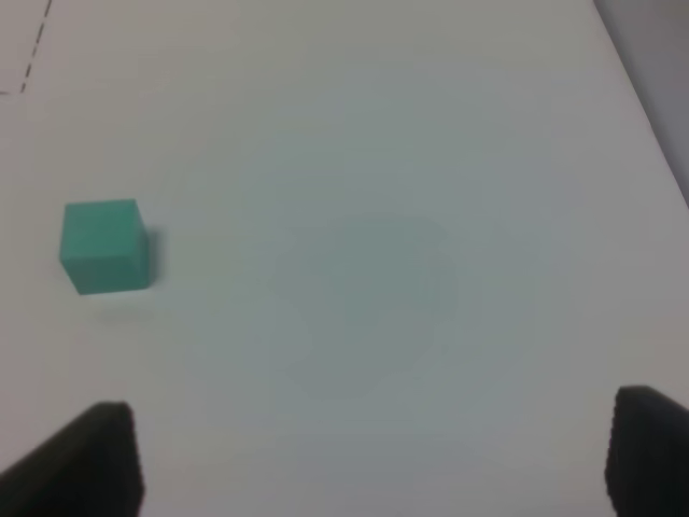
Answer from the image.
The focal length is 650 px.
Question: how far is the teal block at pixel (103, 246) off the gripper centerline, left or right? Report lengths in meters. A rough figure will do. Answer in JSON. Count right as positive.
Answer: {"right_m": -0.14}

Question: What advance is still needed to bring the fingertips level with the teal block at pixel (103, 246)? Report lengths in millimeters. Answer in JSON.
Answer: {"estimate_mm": 261}

